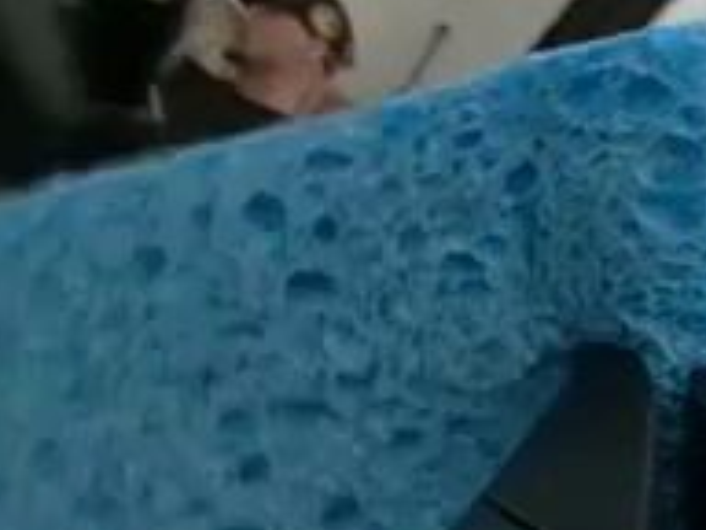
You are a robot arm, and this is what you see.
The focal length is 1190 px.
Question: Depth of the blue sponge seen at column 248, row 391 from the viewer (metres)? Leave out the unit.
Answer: 0.113

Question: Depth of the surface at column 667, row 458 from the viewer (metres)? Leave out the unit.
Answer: 0.090

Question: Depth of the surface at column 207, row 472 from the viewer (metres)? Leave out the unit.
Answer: 0.114

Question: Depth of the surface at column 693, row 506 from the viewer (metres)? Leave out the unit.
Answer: 0.089

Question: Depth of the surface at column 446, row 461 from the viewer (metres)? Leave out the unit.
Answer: 0.106

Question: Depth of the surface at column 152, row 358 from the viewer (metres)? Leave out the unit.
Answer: 0.117

